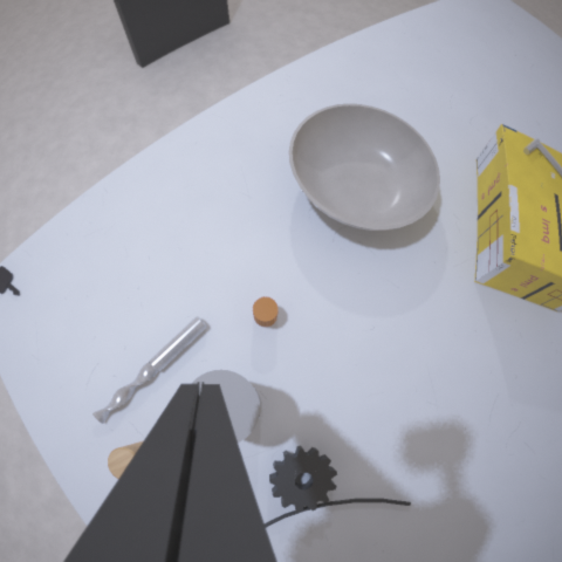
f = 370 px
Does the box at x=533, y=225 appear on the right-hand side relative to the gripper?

yep

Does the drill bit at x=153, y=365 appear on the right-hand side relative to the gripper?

nope

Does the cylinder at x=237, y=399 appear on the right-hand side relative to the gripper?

yep

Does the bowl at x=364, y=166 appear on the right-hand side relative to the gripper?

yep

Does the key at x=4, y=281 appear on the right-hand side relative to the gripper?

nope

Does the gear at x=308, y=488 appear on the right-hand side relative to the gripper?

yep

